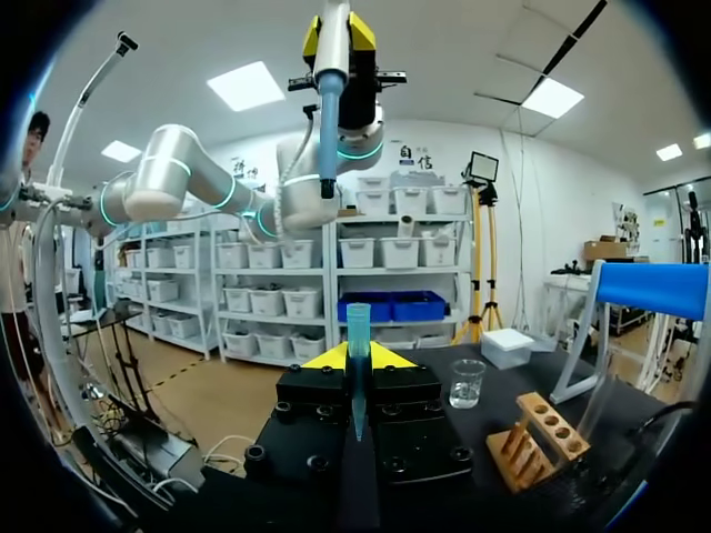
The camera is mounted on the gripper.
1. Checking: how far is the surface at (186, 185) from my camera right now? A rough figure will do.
1 ft
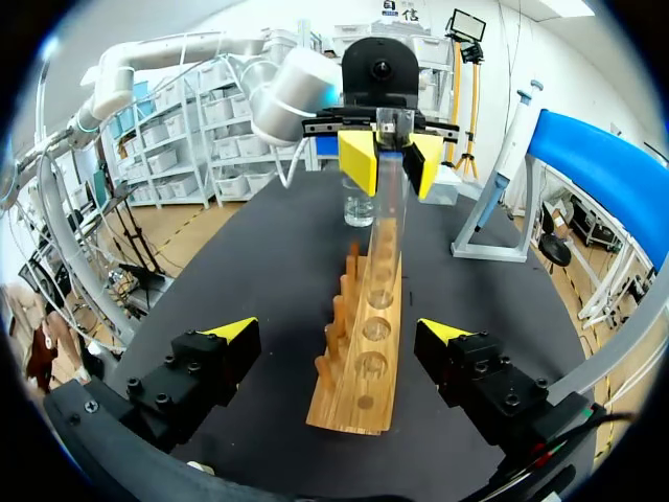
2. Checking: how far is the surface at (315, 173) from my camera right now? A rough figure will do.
2 ft
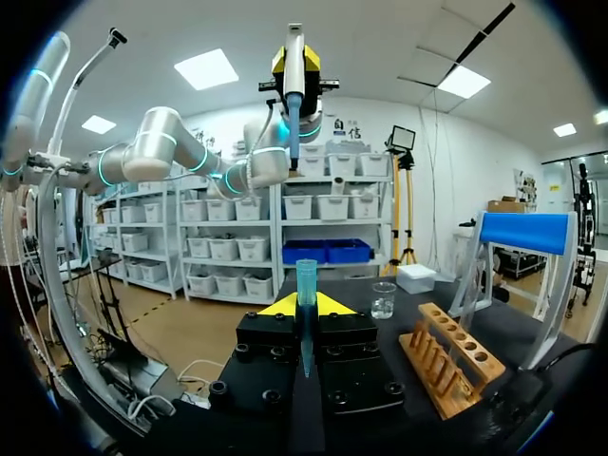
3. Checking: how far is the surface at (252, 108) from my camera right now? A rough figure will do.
8 ft
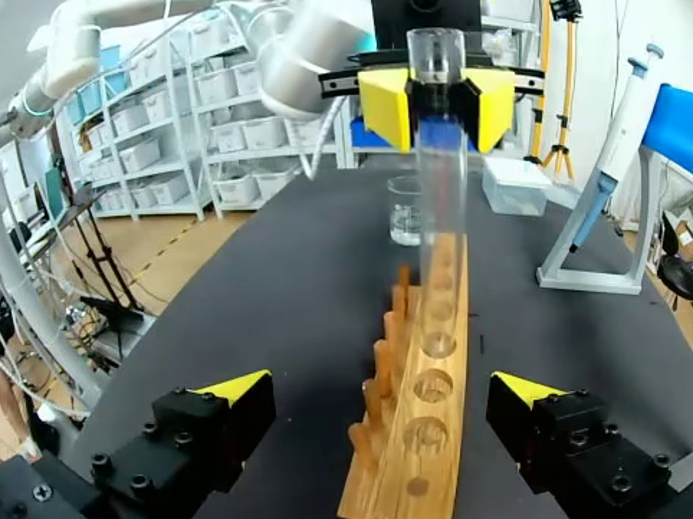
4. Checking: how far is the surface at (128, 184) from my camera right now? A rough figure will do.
9 ft
